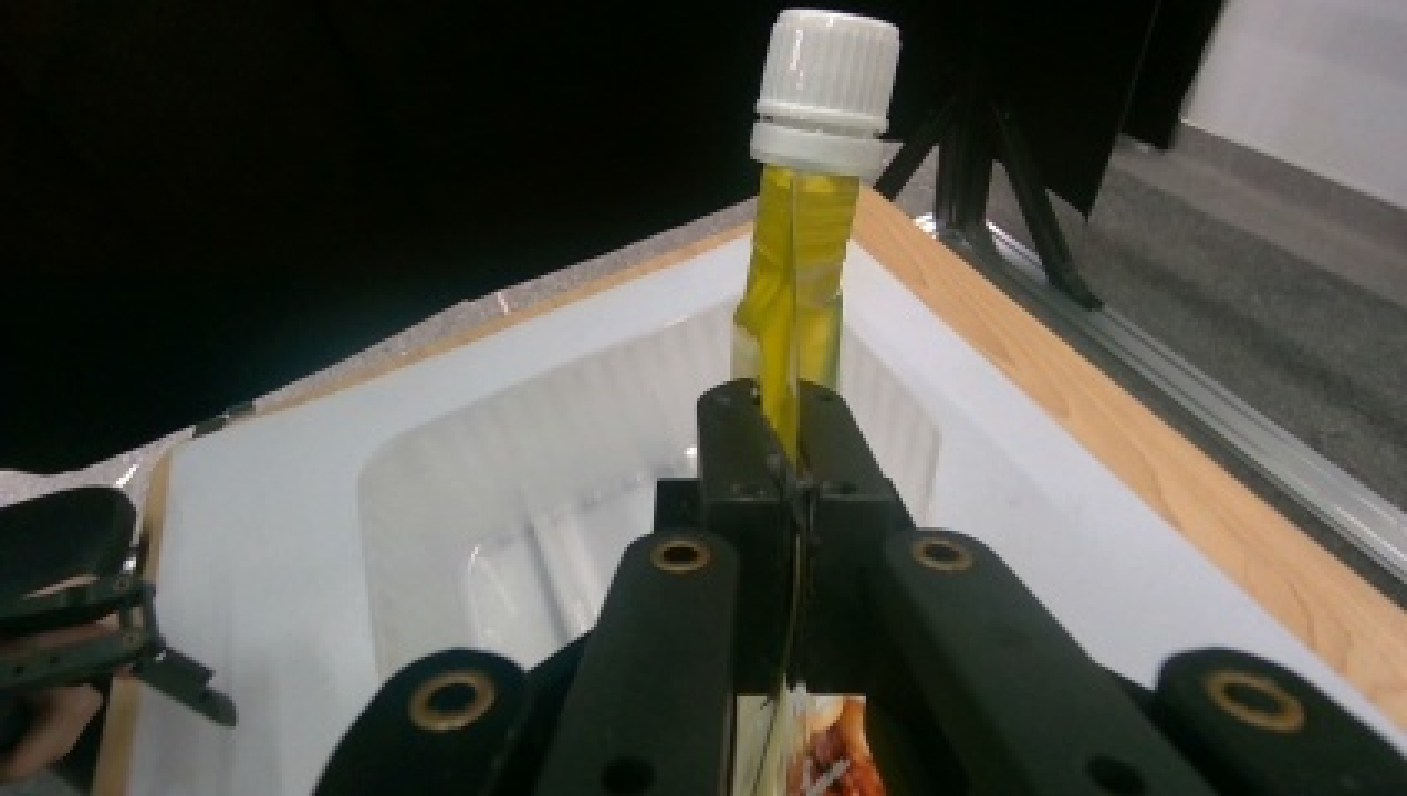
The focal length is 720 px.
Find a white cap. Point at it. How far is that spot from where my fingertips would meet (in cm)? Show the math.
Where the fingertips would meet: pixel (759, 438), depth ≈ 11.2 cm
White cap: pixel (834, 54), depth ≈ 9.8 cm
Forward = object depth - fingertip depth = 9.8 - 11.2 = -1.4 cm
Right of the fingertips ≈ 0.9 cm
Down from the fingertips ≈ -5.3 cm
Distance = √(forward² + right² + down²) = √((-1.4)² + 0.9² + (-5.3)²) = 5.6 cm
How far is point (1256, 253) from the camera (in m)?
1.387
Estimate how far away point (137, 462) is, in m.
1.458
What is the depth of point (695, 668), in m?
0.056
